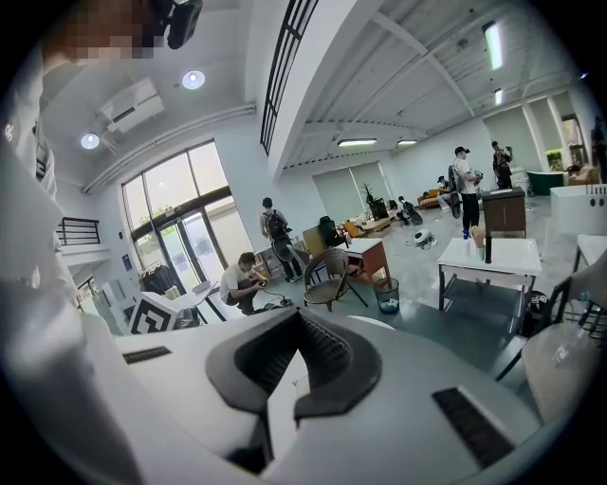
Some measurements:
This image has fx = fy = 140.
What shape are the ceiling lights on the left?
Round
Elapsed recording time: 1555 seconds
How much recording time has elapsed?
1555 seconds
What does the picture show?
A fisheye view over a gripper of a bright, high-ceilinged room with several people, tables, chairs and large windows.
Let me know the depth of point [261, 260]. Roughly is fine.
3.4 m
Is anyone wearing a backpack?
Yes
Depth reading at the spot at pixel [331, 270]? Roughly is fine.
1.4 m
